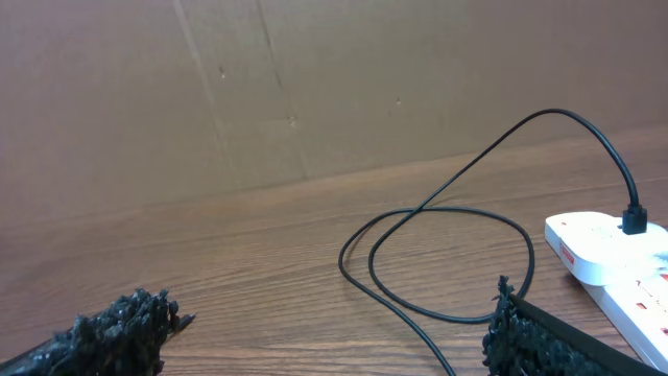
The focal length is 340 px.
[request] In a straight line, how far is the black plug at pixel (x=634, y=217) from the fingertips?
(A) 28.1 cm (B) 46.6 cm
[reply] A
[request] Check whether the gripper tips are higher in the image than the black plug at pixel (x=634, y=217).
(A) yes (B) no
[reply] B
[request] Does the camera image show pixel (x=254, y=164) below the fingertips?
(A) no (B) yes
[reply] A
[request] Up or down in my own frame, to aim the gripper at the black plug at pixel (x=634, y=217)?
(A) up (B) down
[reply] B
